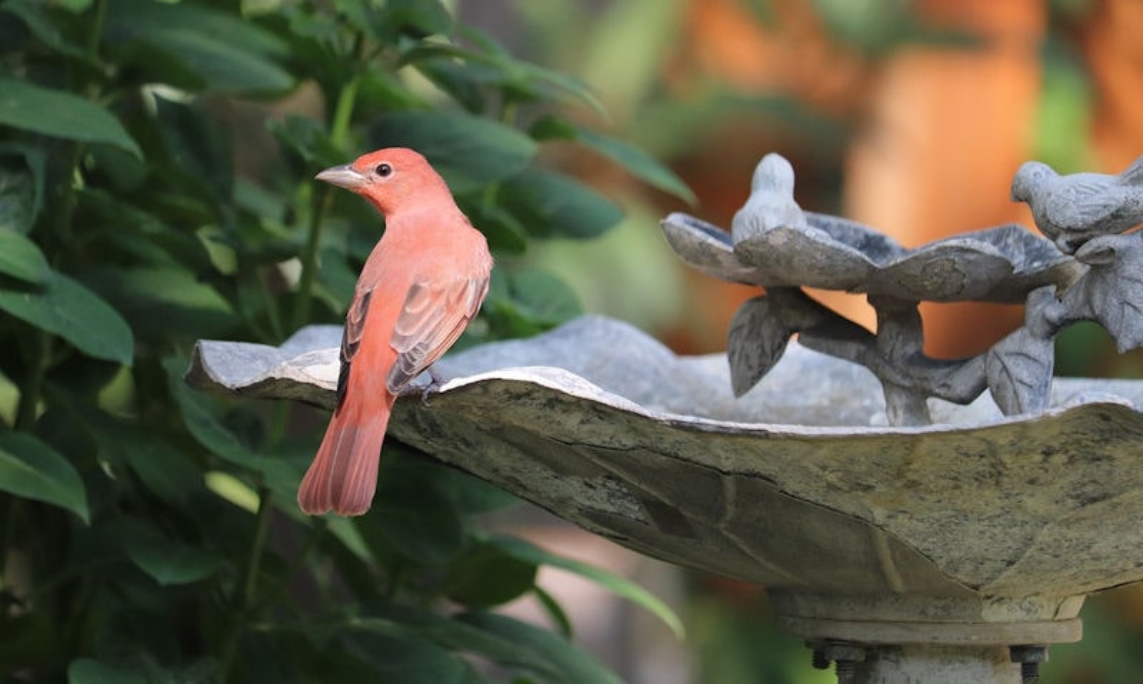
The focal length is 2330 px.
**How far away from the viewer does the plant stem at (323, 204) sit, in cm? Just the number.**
120.5

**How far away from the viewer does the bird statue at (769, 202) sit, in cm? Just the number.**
99.9

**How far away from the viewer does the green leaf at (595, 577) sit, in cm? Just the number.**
125.2

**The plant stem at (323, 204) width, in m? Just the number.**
0.009

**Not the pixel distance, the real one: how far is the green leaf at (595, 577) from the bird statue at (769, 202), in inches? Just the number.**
12.7

